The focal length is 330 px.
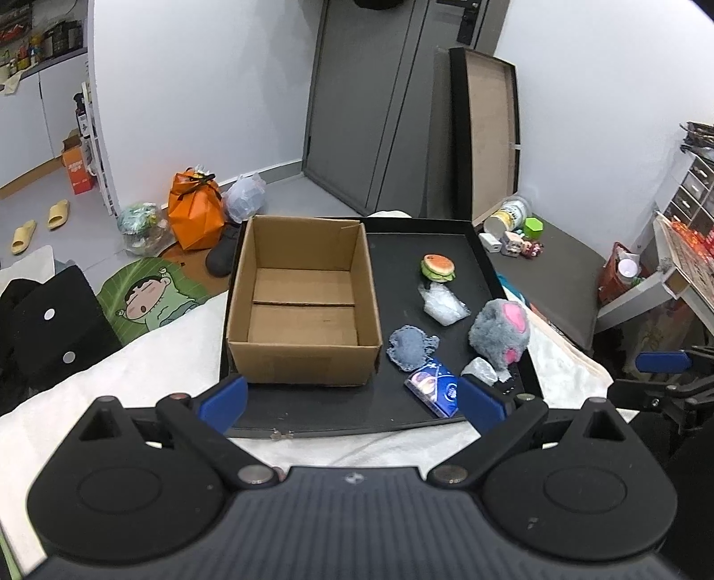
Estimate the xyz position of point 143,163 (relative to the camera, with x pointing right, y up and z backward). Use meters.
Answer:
(-0.772, 0.493, -0.973)

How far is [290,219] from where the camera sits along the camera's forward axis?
0.433m

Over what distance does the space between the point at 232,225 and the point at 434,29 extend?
1.020 meters

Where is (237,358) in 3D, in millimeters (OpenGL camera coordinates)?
(-116, -60, -315)

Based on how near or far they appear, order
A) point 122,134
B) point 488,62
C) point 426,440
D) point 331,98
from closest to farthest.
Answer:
1. point 426,440
2. point 488,62
3. point 122,134
4. point 331,98

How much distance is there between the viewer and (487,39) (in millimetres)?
692

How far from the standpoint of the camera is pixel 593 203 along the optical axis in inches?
28.51

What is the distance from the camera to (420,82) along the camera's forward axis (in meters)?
0.938

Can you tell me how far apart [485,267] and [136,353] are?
55.4cm

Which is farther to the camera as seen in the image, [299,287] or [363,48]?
[363,48]

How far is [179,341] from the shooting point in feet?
1.274

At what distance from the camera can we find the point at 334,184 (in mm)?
1502

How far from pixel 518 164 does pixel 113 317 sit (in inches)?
52.77

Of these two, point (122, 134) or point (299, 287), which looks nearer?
point (299, 287)

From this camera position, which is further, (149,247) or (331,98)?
(331,98)

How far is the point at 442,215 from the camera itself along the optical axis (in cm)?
70.2

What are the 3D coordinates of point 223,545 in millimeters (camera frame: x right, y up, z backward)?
(-20, -39, -38)

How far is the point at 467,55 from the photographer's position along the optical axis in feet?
1.718

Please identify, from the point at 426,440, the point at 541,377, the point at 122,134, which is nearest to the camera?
the point at 426,440

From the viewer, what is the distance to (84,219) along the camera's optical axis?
113.7 cm

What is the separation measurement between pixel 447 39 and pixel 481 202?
57.8 centimetres

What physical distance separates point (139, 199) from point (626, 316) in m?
1.536

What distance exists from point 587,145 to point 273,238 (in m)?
0.837
